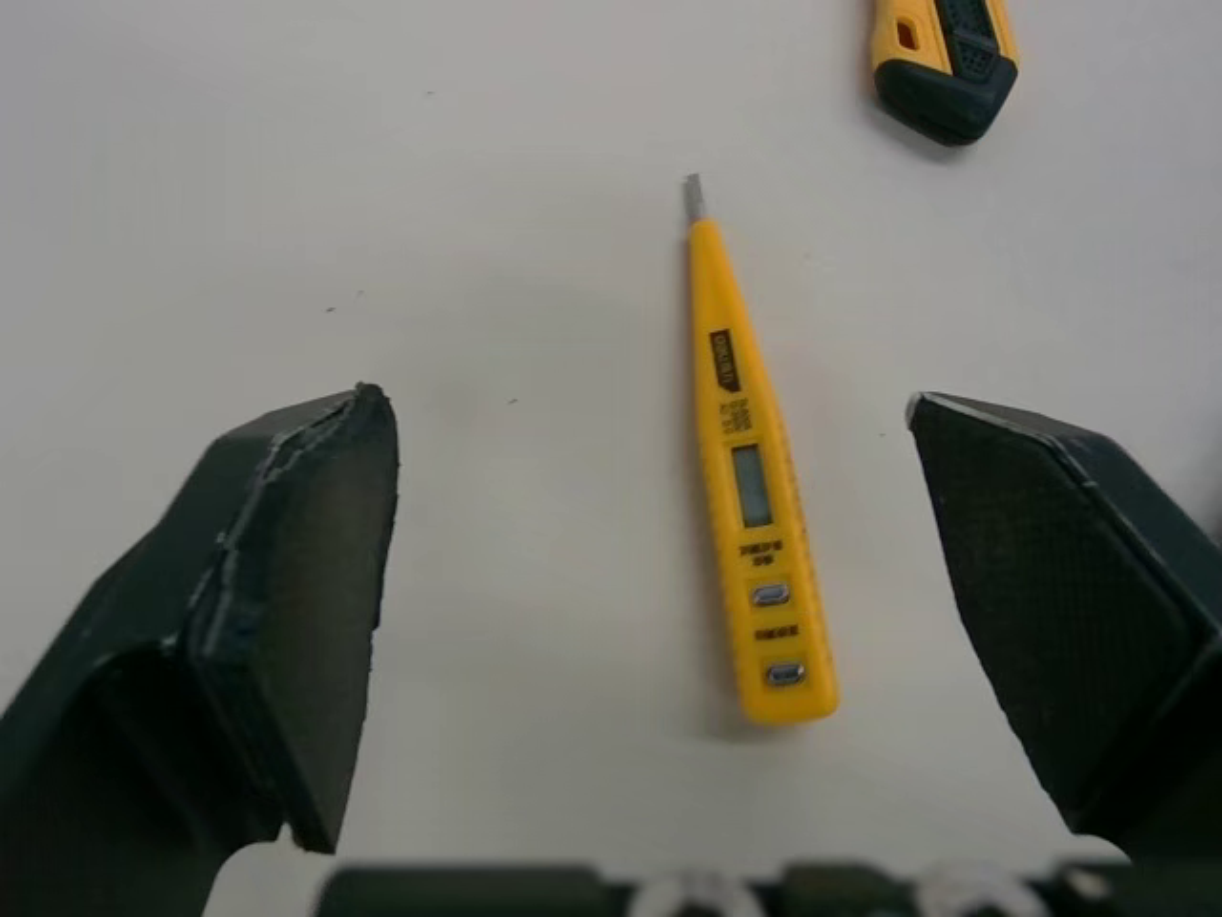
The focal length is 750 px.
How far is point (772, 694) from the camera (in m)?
0.129
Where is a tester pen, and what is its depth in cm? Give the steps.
Location: (755, 497)
Endpoints: (702, 457), (785, 441)
Size in the image = sqrt((785 - 702)**2 + (457 - 441)**2) = 85 px
Physical size ~ 1.6 cm
Depth = focal length * physical size / size in the image = 750 * 1.6 / 85 = 14.1 cm
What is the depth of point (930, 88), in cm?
18.2
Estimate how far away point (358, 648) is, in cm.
8.1
